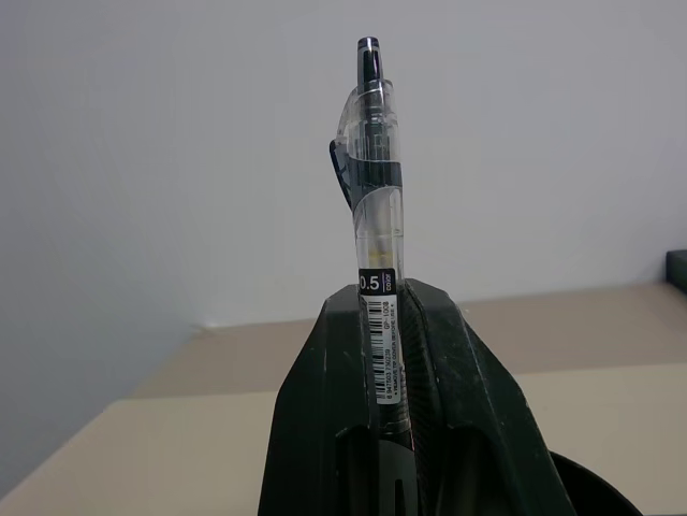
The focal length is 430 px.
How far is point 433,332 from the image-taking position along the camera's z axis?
0.07 metres

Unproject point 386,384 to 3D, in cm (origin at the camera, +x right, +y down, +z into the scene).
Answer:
(0.9, 2.6, 9.1)

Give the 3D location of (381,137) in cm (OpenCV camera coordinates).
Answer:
(0.8, -2.8, 9.7)

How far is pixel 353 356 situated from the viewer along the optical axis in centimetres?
6.7

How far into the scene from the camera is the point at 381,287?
0.10 m

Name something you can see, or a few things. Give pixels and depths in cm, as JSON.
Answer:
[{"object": "pen", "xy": [376, 214], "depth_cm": 9.6}]

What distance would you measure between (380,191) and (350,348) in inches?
1.62

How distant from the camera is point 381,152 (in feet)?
0.32

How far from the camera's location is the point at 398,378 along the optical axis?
0.09 meters

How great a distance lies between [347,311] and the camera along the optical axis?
0.08 metres

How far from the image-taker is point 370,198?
0.10 metres

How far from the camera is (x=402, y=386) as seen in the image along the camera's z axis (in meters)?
0.09
